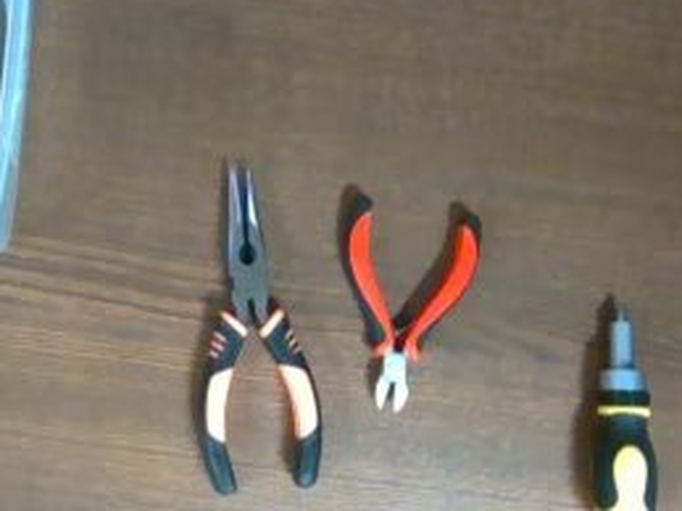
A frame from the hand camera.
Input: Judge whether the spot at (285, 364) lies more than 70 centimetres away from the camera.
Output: nope
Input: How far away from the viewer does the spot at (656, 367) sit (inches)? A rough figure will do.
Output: 20 inches, roughly.
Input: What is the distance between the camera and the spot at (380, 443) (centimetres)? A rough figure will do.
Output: Estimated at 46 centimetres.
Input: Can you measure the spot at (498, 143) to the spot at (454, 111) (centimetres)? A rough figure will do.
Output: Around 3 centimetres.
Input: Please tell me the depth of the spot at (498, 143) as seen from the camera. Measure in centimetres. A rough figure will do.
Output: Estimated at 49 centimetres.
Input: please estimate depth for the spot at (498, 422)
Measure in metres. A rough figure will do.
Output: It's roughly 0.47 metres from the lens.
